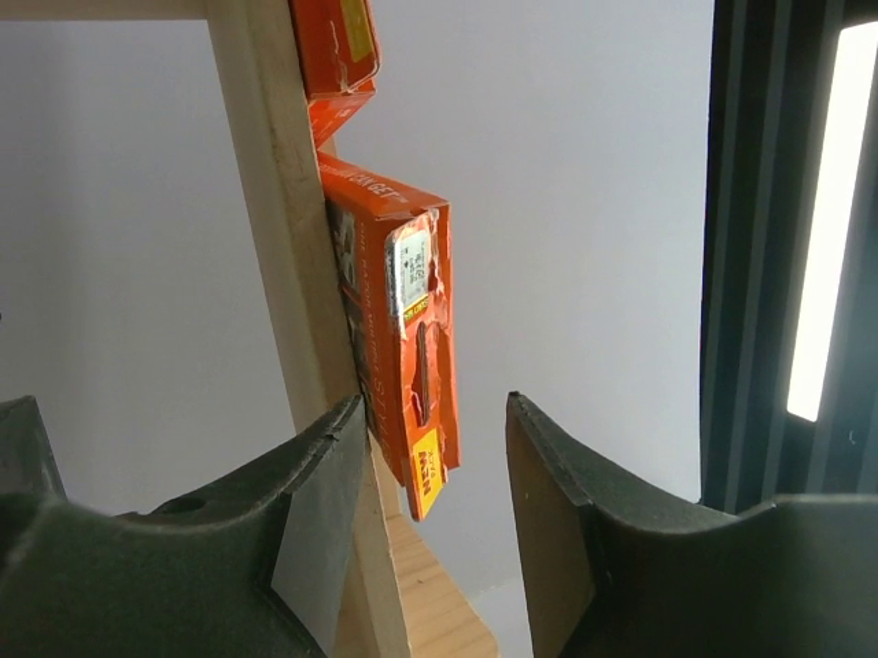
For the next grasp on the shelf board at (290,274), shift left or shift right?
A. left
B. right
A
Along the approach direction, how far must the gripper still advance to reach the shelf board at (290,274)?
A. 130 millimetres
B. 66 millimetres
B
